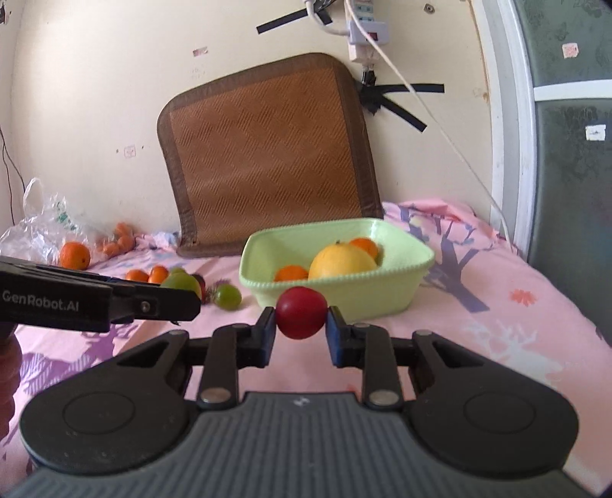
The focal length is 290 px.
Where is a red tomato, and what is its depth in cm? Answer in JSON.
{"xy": [300, 312], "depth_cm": 13.8}
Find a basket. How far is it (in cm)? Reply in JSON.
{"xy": [405, 290], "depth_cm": 23.4}
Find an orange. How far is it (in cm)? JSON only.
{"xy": [75, 255], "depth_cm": 43.5}
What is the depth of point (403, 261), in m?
0.295
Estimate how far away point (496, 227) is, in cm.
47.7
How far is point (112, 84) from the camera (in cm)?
47.8
